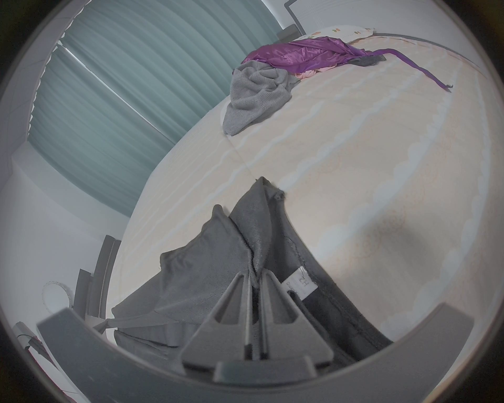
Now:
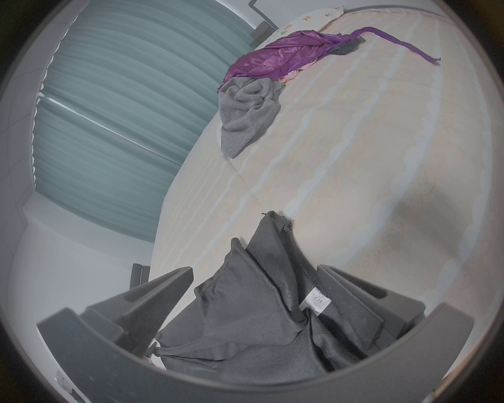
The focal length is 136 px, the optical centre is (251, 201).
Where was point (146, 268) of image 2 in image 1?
[117, 242]
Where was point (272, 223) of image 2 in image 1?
[263, 189]
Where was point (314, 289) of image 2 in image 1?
[300, 268]
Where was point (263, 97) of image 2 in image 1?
[277, 84]
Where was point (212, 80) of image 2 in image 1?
[227, 66]
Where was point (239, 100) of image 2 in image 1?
[253, 80]
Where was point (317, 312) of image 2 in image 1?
[301, 297]
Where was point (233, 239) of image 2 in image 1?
[215, 206]
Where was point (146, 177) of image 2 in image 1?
[138, 148]
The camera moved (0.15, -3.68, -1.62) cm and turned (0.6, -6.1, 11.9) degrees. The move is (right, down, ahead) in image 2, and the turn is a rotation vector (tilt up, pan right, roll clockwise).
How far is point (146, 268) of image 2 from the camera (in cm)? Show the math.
Match in image 1: (117, 242)
Lens distortion: too large to triangulate
Depth by eye ≈ 176.7 cm
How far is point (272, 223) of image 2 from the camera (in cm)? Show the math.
Match in image 1: (263, 189)
Lens distortion: small
Without the rotation = (263, 189) rotated by (-0.6, 6.1, -11.9) degrees = (275, 187)
Shift in y = 187 - 223 = -36 px
Pixels from centre = 187 - 201 = -14 px
Depth = (focal length · move down - pixels from centre · move ahead) / shift = (136 · (-3.68) - (-14) · (-1.62)) / (-36) = (-500.48 - 22.68) / (-36) = -523.16 / (-36) = 14.5 cm
